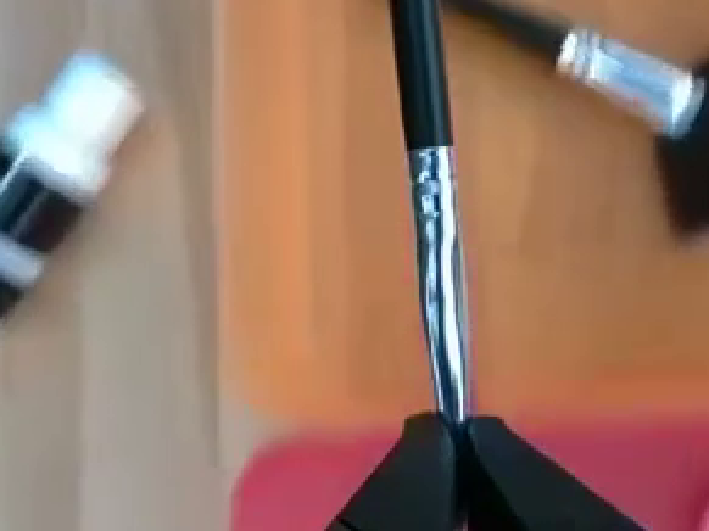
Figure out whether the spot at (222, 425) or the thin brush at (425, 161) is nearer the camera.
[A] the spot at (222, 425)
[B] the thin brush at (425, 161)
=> B
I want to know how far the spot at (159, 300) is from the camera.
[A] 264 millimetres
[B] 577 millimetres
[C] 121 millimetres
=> A
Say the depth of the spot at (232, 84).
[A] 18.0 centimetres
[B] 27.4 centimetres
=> B
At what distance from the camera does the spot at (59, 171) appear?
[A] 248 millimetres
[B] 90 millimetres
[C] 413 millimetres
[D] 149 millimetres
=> A
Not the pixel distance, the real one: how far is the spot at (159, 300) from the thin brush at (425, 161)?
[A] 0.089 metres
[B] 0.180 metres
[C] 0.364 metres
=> B
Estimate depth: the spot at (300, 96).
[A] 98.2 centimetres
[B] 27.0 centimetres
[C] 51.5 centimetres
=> B
